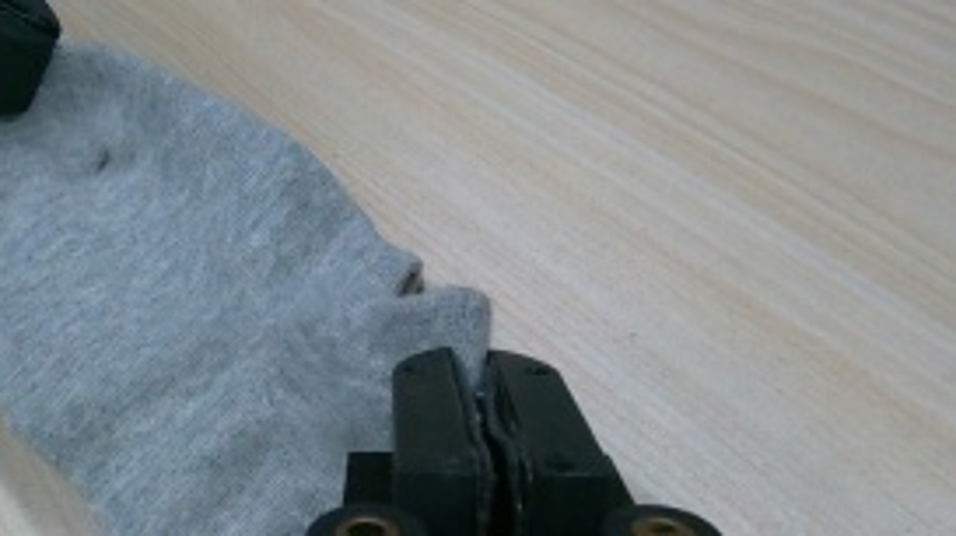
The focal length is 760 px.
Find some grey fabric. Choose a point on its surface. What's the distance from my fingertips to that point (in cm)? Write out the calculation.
Where the fingertips would meet: at (461, 422), depth ≈ 11.2 cm
Grey fabric: at (183, 306), depth ≈ 16.2 cm
Ahead = object depth − fingertip depth = 16.2 − 11.2 = 5.0 cm
Right of the fingertips ≈ -5.5 cm
Down from the fingertips ≈ -2.1 cm
Total distance = √(ahead² + right² + down²) = √(5.0² + (-5.5)² + (-2.1)²) = 7.7 cm
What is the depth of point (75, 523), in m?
0.158
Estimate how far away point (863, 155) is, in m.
0.185
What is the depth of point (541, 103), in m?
0.204
